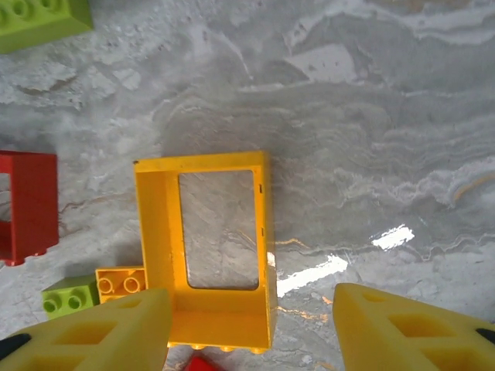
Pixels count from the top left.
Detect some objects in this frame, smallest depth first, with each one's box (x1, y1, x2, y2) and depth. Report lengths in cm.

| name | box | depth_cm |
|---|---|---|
| green toy brick | [0, 0, 93, 53] | 15.8 |
| orange toy brick | [96, 267, 146, 304] | 16.8 |
| orange toy brick | [135, 151, 277, 354] | 17.1 |
| red toy brick | [0, 151, 59, 266] | 17.1 |
| green toy brick | [42, 274, 99, 319] | 17.3 |

